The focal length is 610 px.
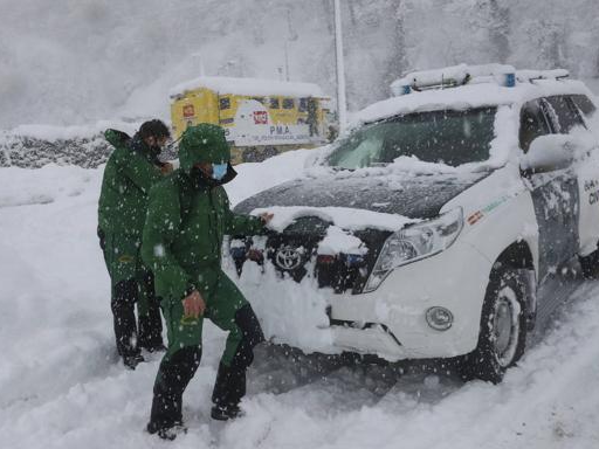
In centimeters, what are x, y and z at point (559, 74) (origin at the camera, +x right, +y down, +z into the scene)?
(251, -145, 577)

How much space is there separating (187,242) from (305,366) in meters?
1.47

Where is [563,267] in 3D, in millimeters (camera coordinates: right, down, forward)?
(2176, 352, 4933)

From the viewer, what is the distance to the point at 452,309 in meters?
3.23

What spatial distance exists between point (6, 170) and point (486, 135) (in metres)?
13.7

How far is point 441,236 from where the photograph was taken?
330 cm

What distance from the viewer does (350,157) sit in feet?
15.8

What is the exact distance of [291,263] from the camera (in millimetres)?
3507

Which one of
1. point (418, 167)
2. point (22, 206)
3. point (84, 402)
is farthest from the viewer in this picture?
point (22, 206)

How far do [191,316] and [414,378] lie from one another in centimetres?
163

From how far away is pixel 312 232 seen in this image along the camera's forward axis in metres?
3.48

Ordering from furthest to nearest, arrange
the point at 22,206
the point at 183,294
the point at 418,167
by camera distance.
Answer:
1. the point at 22,206
2. the point at 418,167
3. the point at 183,294

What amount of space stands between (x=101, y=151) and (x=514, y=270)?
20.8 m

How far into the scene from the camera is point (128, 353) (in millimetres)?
4171

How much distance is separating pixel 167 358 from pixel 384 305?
1154 millimetres

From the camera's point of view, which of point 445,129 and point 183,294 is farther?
point 445,129

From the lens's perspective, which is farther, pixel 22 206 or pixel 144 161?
pixel 22 206

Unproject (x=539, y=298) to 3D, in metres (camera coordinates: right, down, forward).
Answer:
(1.85, 0.57, 4.62)

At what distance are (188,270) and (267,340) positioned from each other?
81cm

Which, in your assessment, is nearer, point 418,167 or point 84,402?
point 84,402

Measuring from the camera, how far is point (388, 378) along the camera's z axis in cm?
390

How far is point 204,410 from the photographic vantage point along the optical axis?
3.51 m

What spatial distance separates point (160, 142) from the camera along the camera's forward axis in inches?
159
